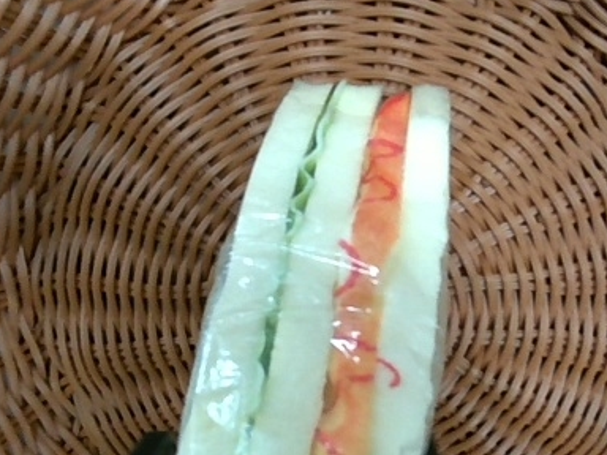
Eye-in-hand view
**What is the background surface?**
Brown woven wicker.

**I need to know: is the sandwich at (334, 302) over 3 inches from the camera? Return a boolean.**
True

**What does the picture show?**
A plastic-wrapped sandwich with white bread and green and orange-red layers, seen against brown woven wicker.

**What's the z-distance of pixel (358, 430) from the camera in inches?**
4.7 inches

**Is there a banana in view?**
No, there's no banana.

